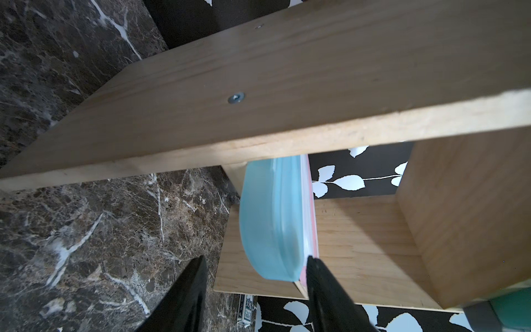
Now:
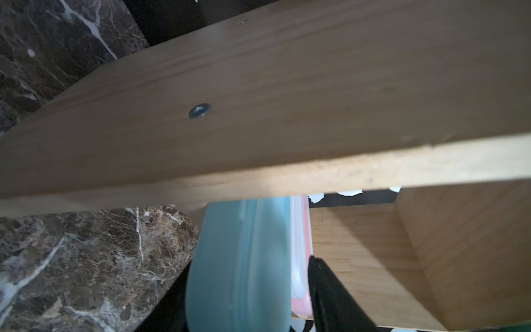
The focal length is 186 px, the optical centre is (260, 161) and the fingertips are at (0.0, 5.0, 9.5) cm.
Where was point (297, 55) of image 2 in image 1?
[310, 56]
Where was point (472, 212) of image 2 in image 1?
[463, 195]
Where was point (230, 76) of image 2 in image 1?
[256, 72]
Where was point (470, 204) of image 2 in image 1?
[460, 188]
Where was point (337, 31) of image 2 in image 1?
[341, 36]
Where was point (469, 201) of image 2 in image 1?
[460, 185]
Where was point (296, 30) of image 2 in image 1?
[307, 34]
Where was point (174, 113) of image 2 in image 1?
[214, 101]
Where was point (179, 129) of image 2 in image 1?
[221, 111]
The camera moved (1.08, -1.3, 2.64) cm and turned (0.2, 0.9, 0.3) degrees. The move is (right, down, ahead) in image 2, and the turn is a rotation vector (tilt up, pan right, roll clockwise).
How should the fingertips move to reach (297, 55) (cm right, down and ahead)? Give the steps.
Match in image 1: (310, 56)
Lens distortion: small
With the camera's turn undone = (310, 56) rotated by (-0.2, -0.9, -0.3) degrees = (306, 57)
Parallax in x = 306 - 297 = 9 px, too small to triangulate
Depth ~ 8.8 cm
Right of the camera ~ 1.8 cm
Down from the camera ~ -4.7 cm
From the fingertips = (right, down, depth) - fingertips = (1.8, -4.7, 8.8) - (0.0, 5.0, 9.5) = (1.8, -9.7, -0.7) cm
Is that point where the fingertips would close? no
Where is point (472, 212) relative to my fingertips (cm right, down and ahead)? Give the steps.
Match in image 1: (463, 195)
Lens distortion: small, but non-square pixels can throw off triangulation
Depth ~ 20.3 cm
Right of the camera ~ 23.2 cm
Down from the camera ~ 5.2 cm
From the fingertips = (right, down, depth) - fingertips = (23.2, 5.2, 20.3) - (0.0, 5.0, 9.5) = (23.2, 0.2, 10.8) cm
Is that point where the fingertips would close? no
